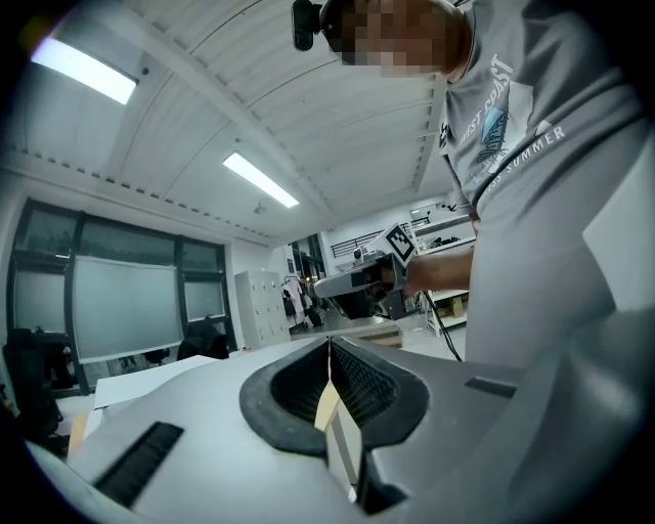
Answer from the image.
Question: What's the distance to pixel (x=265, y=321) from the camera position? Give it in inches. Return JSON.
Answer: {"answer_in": 106.4}

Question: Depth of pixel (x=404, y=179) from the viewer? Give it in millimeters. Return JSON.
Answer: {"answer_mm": 2670}

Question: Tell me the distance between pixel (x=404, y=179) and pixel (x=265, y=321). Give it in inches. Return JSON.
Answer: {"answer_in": 153.1}

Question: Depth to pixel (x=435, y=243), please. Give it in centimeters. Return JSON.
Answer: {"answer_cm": 246.9}

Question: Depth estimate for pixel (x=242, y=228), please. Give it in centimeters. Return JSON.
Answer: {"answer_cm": 321.6}

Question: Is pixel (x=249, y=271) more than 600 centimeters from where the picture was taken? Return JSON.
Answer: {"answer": false}

